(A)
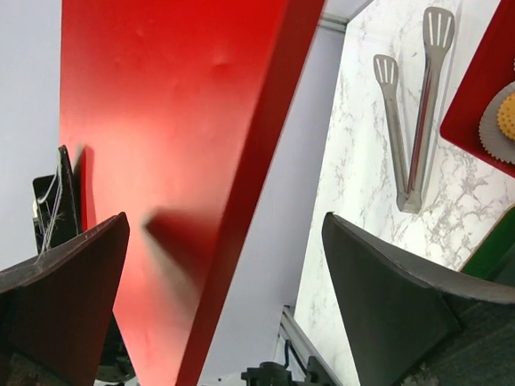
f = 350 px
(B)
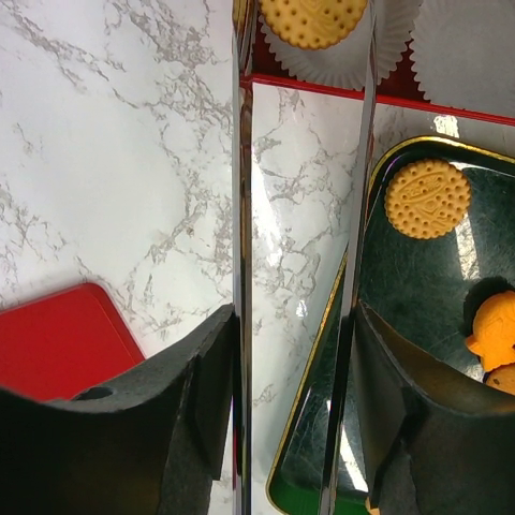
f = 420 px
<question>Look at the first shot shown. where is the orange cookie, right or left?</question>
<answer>right</answer>
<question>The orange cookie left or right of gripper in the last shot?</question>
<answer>right</answer>
